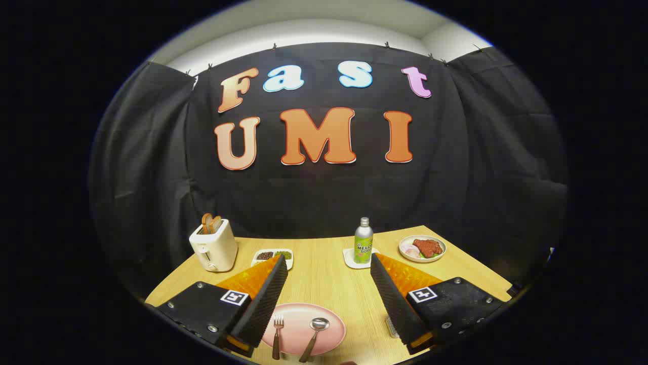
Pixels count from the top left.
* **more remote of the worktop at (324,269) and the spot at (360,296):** worktop at (324,269)
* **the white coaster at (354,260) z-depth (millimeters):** 524
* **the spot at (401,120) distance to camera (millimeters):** 727
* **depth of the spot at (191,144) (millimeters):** 728
